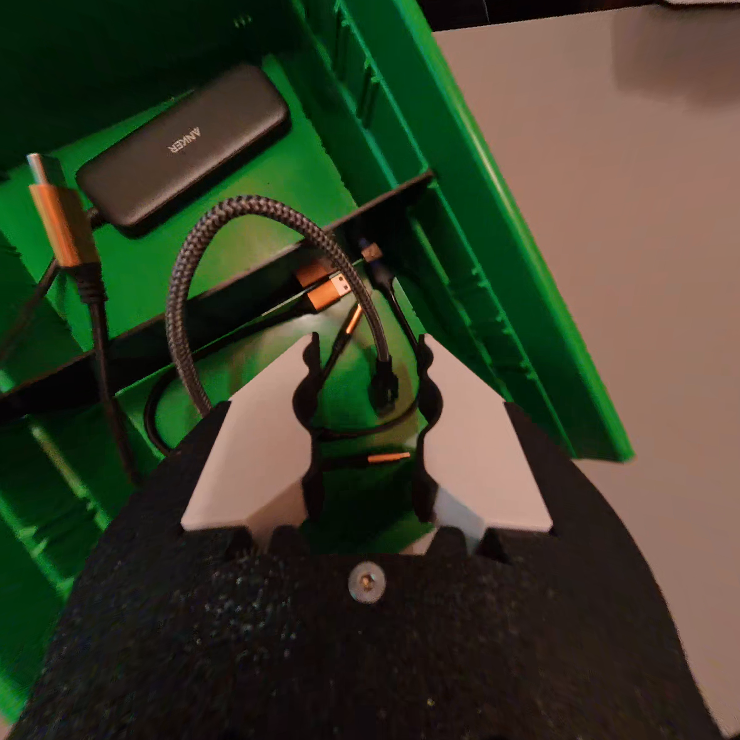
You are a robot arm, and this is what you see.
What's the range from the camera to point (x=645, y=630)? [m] 0.048 m
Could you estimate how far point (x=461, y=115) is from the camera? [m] 0.104 m
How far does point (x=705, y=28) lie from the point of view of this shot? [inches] 9.2 in
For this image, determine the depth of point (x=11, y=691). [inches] 3.5 in
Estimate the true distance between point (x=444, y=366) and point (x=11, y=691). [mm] 163 mm
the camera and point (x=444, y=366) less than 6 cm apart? no
